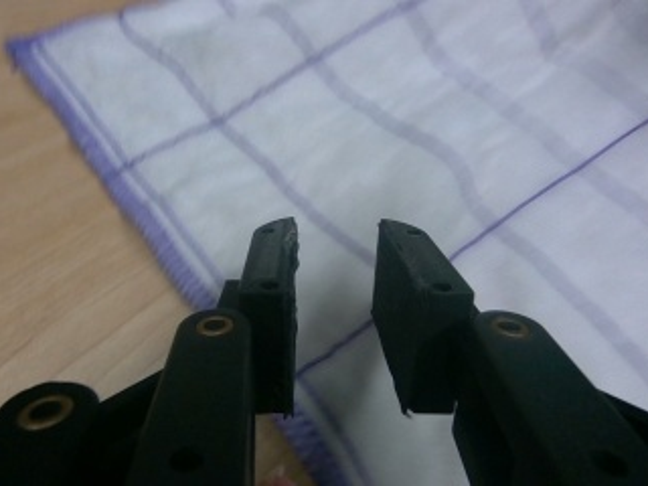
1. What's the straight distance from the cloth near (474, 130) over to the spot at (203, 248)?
About 108 millimeters
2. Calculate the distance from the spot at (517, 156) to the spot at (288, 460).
About 127 millimeters
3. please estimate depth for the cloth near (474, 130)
About 167 millimeters
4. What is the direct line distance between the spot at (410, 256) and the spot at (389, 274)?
About 8 millimeters
